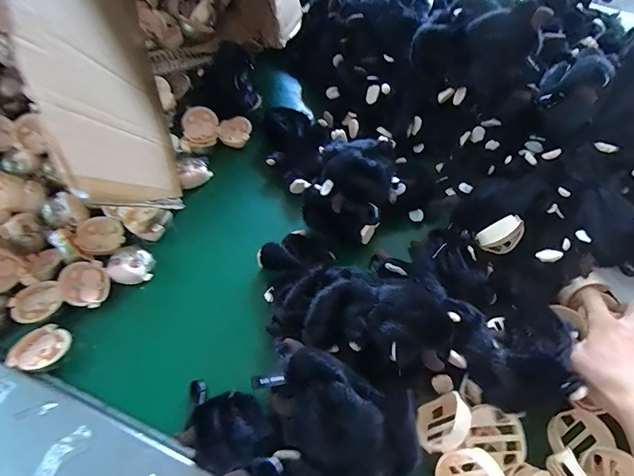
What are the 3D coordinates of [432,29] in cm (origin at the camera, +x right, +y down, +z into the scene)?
(14.3, -25.8, 47.9)

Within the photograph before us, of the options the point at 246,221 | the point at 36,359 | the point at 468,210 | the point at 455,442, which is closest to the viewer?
the point at 455,442

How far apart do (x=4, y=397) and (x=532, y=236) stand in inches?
22.63

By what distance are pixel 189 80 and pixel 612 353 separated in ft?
1.99

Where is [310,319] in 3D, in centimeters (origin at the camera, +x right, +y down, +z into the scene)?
(-0.6, 7.8, 36.7)

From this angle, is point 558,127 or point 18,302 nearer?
point 18,302

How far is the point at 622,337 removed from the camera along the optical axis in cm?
36.8

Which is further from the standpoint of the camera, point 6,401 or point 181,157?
point 181,157

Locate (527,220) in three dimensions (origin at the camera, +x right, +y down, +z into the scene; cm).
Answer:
(25.2, -2.1, 46.2)

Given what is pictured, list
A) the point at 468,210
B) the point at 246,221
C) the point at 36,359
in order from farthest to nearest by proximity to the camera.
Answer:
1. the point at 246,221
2. the point at 468,210
3. the point at 36,359

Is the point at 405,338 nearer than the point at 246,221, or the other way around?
the point at 405,338

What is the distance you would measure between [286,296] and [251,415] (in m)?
0.12

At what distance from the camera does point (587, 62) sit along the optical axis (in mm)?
449

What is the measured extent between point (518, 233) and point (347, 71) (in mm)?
336

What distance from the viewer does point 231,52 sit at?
0.54 m

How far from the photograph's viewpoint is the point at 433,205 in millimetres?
511

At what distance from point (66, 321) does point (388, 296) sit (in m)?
0.34

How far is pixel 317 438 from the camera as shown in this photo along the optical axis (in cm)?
31.1

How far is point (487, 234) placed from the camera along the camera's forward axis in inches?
17.93

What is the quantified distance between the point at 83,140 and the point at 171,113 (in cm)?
20.5

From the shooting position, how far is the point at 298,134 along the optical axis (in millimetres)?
546

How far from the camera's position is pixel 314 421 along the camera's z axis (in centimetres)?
31.5

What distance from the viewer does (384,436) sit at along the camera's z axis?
1.058 ft
